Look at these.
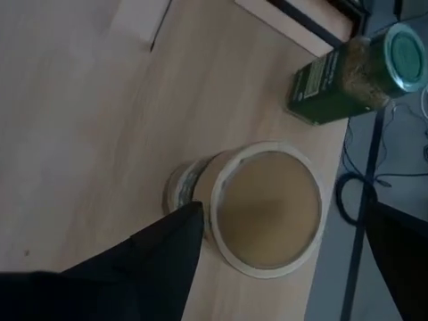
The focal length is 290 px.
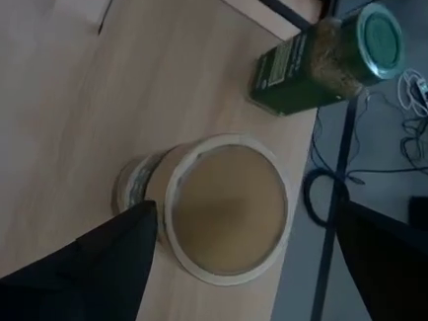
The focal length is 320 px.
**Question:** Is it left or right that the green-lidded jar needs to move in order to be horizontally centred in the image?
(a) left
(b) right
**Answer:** (a)

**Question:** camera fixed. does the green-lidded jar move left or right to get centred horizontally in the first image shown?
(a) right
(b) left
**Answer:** (b)

